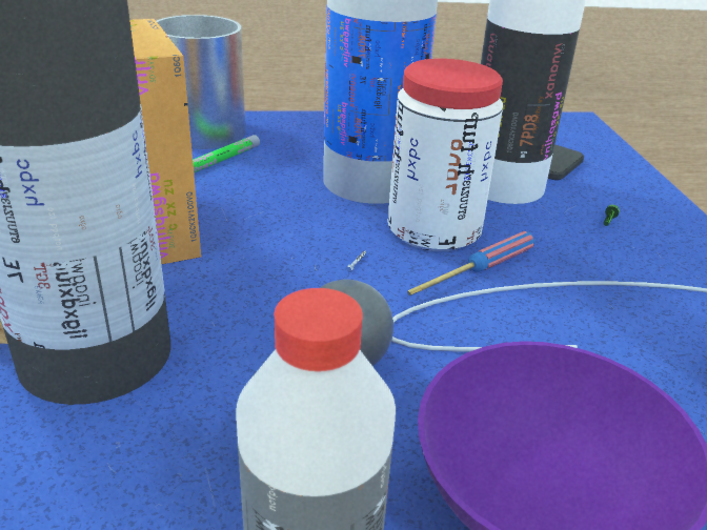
the marker at <225, 153> distance from the bottle at <316, 423>: 467 millimeters
farther target (the marker at <225, 153>, the bottle at <316, 423>): the marker
the point at <571, 129> depth (from camera): 780 millimeters
less depth (the jar at <444, 153> vs the mug at <210, 77>): the jar
the point at <401, 177> observed depth: 527 millimeters
est. distance the point at <274, 422> to the jar at <444, 153>: 303 millimeters
the point at <178, 87>–the mug at <210, 77> distance: 209 millimeters
the point at <631, 459> distance to camera: 359 millimeters
